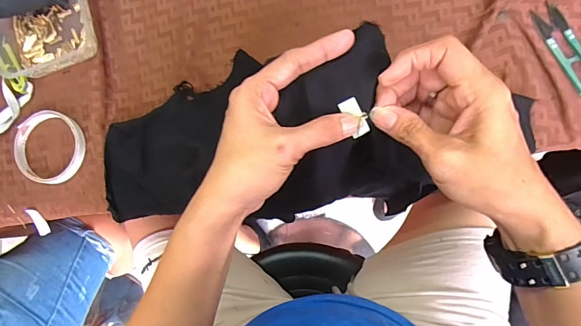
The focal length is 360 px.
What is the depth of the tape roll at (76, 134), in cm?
42.4
